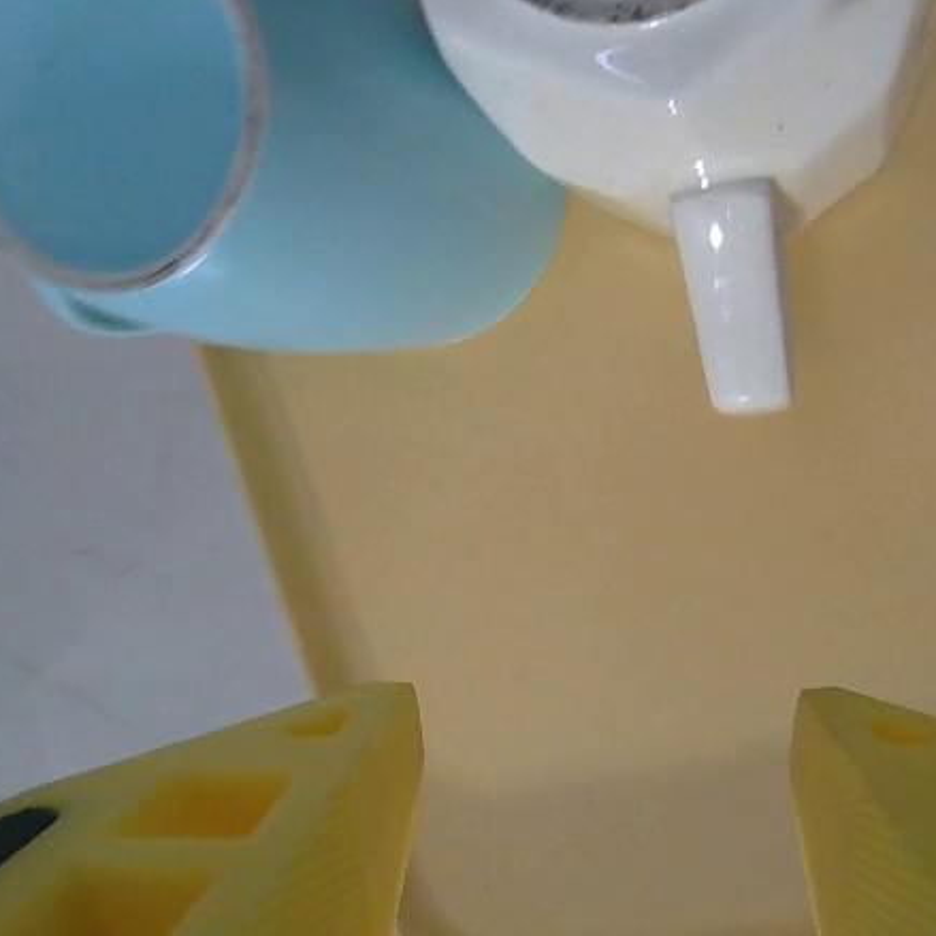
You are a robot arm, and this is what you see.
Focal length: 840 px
Input: How should the gripper move laterally to line up with the blue mug @ [203, 114]: to the right or to the left?
Output: left
Input: In the frame, is the white mug @ [706, 71] left or right of the gripper jaws?
Output: right
Input: In the direction the gripper is pointing, would moving 4.3 cm take the fingertips beyond the blue mug @ [203, 114]? Reply YES or NO.
Output: NO
